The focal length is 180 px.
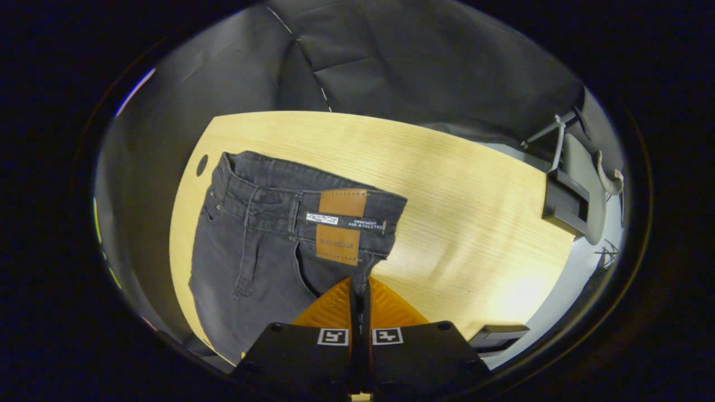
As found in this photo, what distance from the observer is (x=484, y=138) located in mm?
793

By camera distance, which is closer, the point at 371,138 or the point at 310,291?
the point at 310,291

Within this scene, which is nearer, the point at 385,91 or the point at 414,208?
the point at 414,208

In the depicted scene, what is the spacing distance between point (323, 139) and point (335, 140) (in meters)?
0.015

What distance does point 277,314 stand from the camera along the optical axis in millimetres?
147

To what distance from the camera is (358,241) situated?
145 millimetres

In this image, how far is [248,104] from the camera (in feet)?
1.295

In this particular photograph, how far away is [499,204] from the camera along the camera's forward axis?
128 millimetres

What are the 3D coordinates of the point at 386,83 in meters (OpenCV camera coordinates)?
(0.111, -0.567, 0.567)

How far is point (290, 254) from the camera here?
160 millimetres

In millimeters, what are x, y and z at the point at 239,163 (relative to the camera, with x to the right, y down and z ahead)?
(-160, -63, 195)

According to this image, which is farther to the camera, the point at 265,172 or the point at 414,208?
the point at 265,172

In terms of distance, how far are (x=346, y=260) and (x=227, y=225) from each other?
0.173m

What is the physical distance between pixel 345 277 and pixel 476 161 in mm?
171

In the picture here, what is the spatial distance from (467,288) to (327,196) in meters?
0.159

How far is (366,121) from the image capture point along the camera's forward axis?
0.178m

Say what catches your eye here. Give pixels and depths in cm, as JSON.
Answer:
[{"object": "desk", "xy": [458, 201], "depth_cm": 13.9}, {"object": "waist", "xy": [313, 209], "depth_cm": 15.9}]

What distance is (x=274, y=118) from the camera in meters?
0.223
